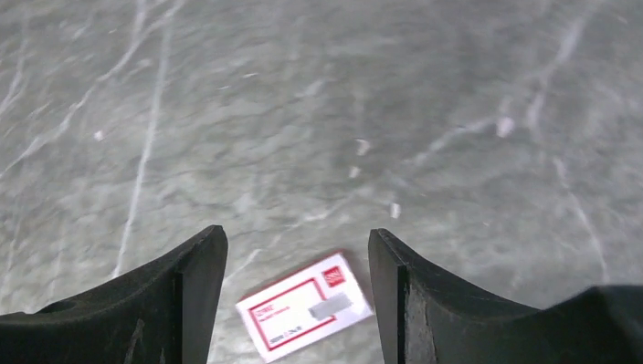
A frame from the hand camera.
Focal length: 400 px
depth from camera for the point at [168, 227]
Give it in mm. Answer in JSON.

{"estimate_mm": 240}

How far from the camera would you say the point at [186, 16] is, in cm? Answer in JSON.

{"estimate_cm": 23.9}

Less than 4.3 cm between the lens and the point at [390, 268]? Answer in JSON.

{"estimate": false}

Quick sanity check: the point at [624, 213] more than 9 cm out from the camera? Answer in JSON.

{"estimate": true}

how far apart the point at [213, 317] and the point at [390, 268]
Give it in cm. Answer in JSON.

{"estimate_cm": 6.6}

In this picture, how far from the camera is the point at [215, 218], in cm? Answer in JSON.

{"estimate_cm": 23.7}

